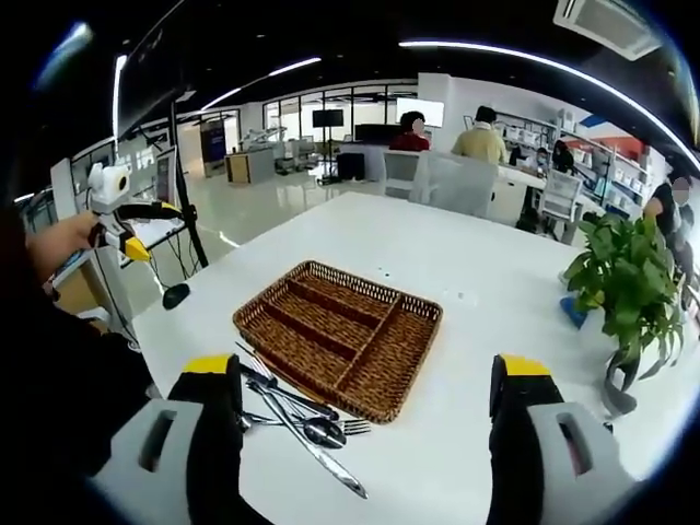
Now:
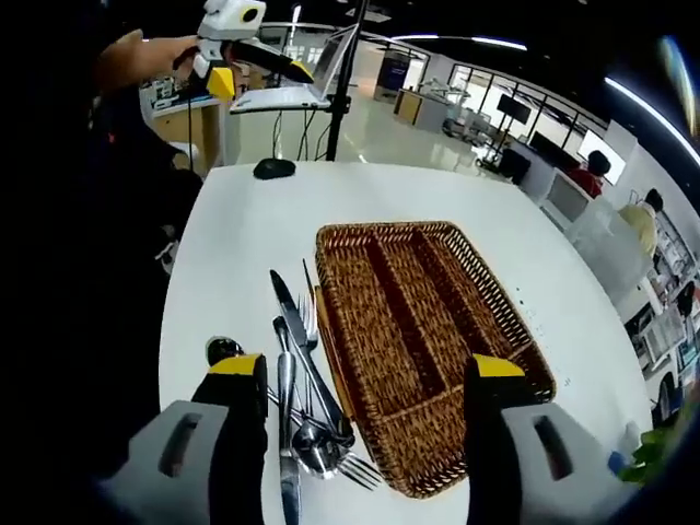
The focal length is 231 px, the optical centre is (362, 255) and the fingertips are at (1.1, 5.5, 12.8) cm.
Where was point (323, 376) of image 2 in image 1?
[293, 392]
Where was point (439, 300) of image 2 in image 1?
[327, 311]
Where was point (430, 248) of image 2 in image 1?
[301, 286]
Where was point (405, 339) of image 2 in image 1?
[321, 345]
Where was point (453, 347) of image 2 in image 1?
[353, 330]
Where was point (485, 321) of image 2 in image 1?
[364, 303]
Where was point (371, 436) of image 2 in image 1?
[342, 403]
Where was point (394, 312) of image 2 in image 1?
[304, 335]
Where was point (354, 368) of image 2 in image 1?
[304, 376]
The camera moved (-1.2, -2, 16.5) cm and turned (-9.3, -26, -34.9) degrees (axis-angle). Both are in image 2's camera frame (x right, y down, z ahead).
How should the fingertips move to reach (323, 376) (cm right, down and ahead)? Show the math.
Same point in image 1: (293, 392)
Lens distortion: large, but it mostly cancels out here
With the camera's turn undone = (293, 392) rotated by (9.3, 26, 34.9) degrees = (349, 313)
Disparity in y = 313 - 376 = -63 px
Pixels from centre = 313 - 255 = 58 px
Depth = (focal length * move down - pixels from centre * move ahead) / disparity = (231 * (-2) - 58 * 16.5) / (-63) = (-462 - 957) / (-63) = -1419 / (-63) = 22.5 cm
Right of the camera ≈ -4.2 cm
Down from the camera ≈ 13.3 cm
From the fingertips = (right, down, depth) - fingertips = (-4.2, 13.3, 22.5) - (1.1, 5.5, 12.8) = (-5.3, 7.8, 9.7) cm
If I closed now, would that point be between the fingertips? no
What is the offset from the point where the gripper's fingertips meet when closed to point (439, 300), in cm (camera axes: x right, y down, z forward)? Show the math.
Same point in image 1: (327, 311)
Lens distortion: too large to triangulate
Depth ≈ 32.9 cm
Right of the camera ≈ 11.6 cm
Down from the camera ≈ 6.8 cm
From the fingertips = (right, down, depth) - fingertips = (11.6, 6.8, 32.9) - (1.1, 5.5, 12.8) = (10.5, 1.3, 20.1) cm
If I closed now, would that point be between the fingertips? no
